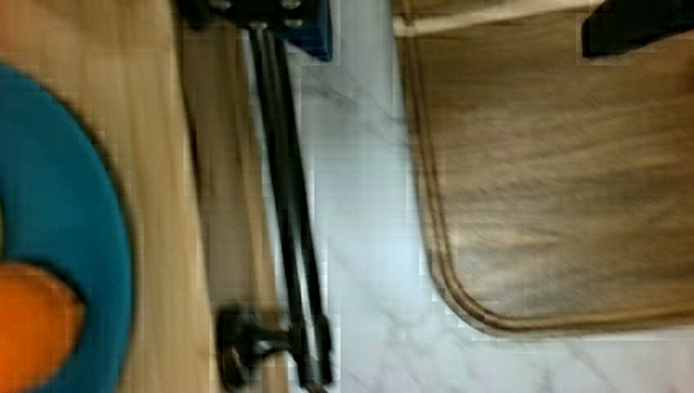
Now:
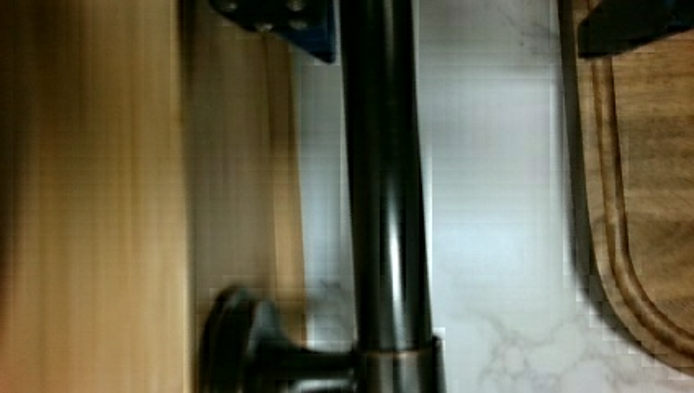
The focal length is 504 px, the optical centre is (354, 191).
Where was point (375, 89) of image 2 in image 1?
[288, 201]
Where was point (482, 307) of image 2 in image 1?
[381, 306]
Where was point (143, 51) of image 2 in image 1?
[184, 206]
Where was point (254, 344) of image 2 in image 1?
[240, 329]
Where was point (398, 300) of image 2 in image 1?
[304, 299]
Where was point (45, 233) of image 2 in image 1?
[150, 279]
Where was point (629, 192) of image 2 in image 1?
[453, 233]
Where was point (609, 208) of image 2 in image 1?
[443, 243]
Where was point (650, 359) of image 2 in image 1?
[480, 330]
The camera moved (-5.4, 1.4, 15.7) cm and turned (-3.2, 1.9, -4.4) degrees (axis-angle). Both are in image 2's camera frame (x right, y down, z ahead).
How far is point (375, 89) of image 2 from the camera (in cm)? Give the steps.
In image 1: (288, 201)
Lens distortion: small
Without the rotation = (288, 201) rotated by (3.2, -1.9, 4.4) degrees = (271, 167)
Parallax in x = 271 - 375 = -104 px
Pixels from centre = 271 - 354 = -83 px
Depth = (focal length * move right - pixels from centre * move ahead) / parallax = (504 * (-5.4) - (-83) * 15.7) / (-104) = (-2721.6 - (-1303.1)) / (-104) = -1418.5 / (-104) = 13.6 cm
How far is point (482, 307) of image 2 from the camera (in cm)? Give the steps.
In image 1: (381, 306)
Lens distortion: small
Without the rotation = (381, 306) rotated by (3.2, -1.9, 4.4) degrees = (356, 278)
Parallax in x = 356 - 482 = -126 px
Pixels from centre = 356 - 354 = 2 px
Depth = (focal length * move right - pixels from centre * move ahead) / parallax = (504 * (-5.4) - 2 * 15.7) / (-126) = (-2721.6 - 31.4) / (-126) = -2753 / (-126) = 21.8 cm
